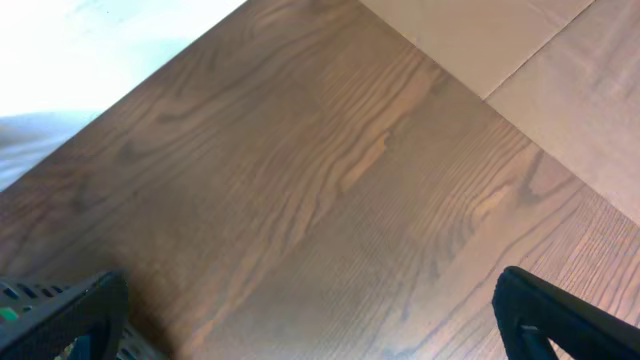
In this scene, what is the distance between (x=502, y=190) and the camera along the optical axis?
1.638ft

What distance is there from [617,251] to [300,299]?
1.578ft

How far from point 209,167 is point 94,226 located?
0.584 feet

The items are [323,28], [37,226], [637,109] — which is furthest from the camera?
[323,28]

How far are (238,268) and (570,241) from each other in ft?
1.621

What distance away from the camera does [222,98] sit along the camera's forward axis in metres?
0.514

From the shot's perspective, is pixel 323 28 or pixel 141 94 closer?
pixel 141 94

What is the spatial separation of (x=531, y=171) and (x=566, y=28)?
0.709ft

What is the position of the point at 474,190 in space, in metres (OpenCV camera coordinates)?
(0.242, 0.018, 0.497)

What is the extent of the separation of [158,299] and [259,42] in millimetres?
423

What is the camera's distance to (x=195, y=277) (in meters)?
0.444

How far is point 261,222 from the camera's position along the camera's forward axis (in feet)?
1.535

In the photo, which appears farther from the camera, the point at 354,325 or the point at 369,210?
the point at 369,210

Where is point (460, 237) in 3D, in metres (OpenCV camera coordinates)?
(0.212, 0.087, 0.478)

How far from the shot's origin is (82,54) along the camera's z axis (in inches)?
16.01

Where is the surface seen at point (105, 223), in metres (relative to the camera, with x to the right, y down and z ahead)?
(-0.300, 0.064, 0.456)

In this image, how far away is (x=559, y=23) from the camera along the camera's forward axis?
380 mm

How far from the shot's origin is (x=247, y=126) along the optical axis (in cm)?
50.4

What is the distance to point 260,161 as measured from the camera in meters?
0.491

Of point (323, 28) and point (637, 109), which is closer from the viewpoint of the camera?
point (637, 109)

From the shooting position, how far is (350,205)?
0.481 metres

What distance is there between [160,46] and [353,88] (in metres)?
0.306

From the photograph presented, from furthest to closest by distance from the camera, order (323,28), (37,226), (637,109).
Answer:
(323,28) → (37,226) → (637,109)
